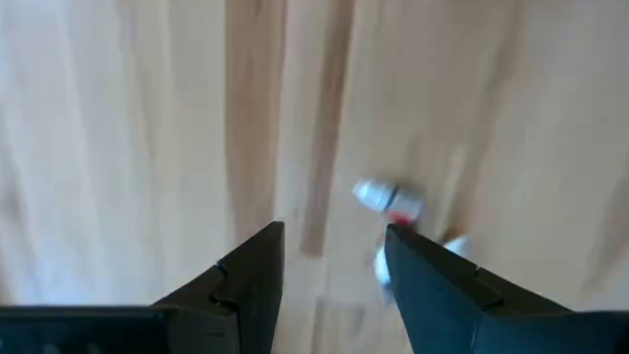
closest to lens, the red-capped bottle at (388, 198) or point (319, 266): The red-capped bottle at (388, 198)
